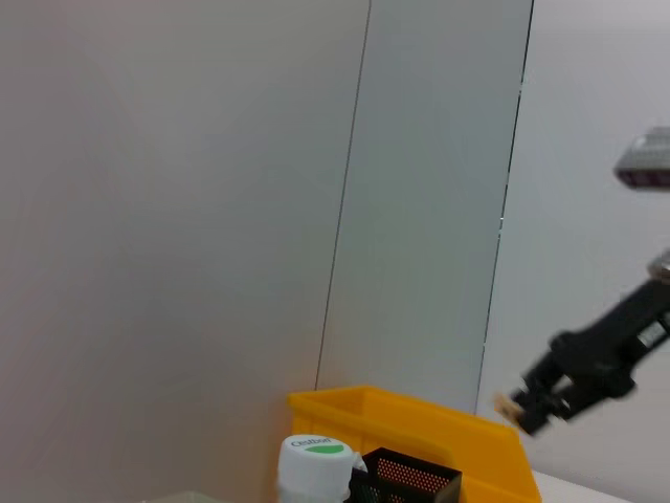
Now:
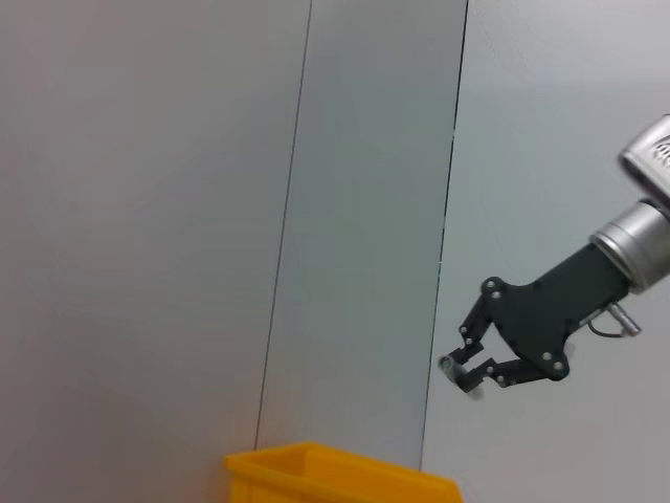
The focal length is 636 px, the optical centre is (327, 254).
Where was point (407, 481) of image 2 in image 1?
[466, 426]
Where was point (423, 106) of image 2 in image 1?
[493, 48]
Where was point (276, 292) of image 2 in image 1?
[339, 237]
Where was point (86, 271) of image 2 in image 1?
[160, 209]
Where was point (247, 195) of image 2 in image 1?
[313, 138]
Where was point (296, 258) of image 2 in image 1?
[359, 203]
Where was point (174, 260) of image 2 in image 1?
[242, 201]
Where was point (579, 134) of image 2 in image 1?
[659, 80]
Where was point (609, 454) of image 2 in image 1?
out of view
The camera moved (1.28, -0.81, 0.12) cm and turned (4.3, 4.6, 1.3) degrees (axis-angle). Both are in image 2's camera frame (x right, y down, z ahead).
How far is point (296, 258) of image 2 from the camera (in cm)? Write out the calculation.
Match in image 1: (359, 203)
Lens distortion: small
Corrected for the turn = (359, 203) rotated by (-4.3, -4.6, -1.3) degrees = (307, 251)
Shift in x = 307 − 296 = 11 px
Pixels from centre = 307 − 327 = -20 px
Depth = (focal length × move right − pixels from centre × move ahead) ÷ shift = (636 × 1.28 − (-20) × 0.12) ÷ 11 = (814.08 − (-2.4)) ÷ 11 = 816.48 ÷ 11 = 74.2 cm
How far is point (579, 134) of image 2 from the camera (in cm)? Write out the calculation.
Match in image 1: (659, 80)
Lens distortion: small
Corrected for the turn = (659, 80) rotated by (-4.3, -4.6, -1.3) degrees = (588, 129)
Shift in x = 588 − 579 = 9 px, too small to triangulate
Depth ≈ 96.7 cm
